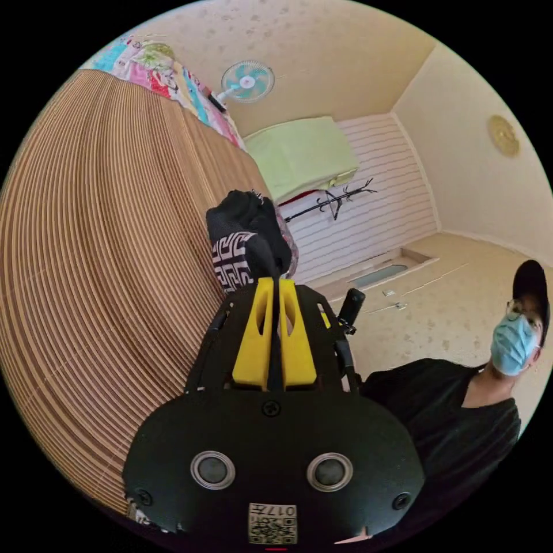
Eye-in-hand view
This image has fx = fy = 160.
What's the distance from my viewpoint to the spot at pixel column 165, row 269? A rough figure will do. Spell it out.
Nine inches.

Give an estimate of the distance between the spot at pixel column 374, row 188 and the spot at pixel column 143, row 266. A rough figure will do. Spell it out.
One hundred fifteen inches.

In this picture, how far from the camera is the spot at pixel column 143, row 266? A rough figure will do. Spell it out.
Eight inches.

